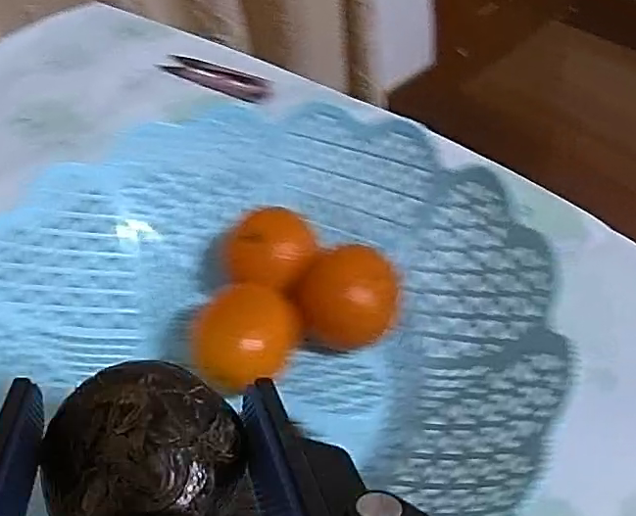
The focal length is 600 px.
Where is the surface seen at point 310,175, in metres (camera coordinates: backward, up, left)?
(-0.257, 0.035, 0.003)

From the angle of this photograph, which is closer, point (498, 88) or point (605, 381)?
point (605, 381)

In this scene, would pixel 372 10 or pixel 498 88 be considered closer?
pixel 372 10

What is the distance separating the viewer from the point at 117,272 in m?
0.244

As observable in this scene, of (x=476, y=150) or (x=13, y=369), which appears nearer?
(x=13, y=369)

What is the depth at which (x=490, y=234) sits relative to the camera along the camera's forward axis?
8.34 inches

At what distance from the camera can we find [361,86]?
1.075 metres

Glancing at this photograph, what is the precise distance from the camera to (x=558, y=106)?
1.682 metres

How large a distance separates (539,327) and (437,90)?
155.2cm

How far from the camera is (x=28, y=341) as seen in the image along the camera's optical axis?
0.208 meters

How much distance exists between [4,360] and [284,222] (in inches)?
4.62

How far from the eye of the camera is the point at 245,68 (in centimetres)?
39.5

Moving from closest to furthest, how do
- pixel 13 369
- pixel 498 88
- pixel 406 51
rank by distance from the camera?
pixel 13 369
pixel 406 51
pixel 498 88

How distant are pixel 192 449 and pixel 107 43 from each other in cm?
42.1

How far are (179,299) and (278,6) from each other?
75.0cm

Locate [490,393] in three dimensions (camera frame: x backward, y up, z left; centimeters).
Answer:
(-18.6, -4.2, -5.7)

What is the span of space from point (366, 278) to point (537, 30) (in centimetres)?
211.5

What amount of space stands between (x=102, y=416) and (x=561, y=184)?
150.7 cm

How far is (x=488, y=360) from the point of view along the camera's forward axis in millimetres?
195

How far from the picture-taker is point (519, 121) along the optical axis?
163.1cm

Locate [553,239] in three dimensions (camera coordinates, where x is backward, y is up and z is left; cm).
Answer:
(-26.6, 0.8, -11.1)

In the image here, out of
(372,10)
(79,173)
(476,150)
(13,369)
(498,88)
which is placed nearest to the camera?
(13,369)

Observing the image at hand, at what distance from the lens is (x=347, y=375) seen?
22.0cm
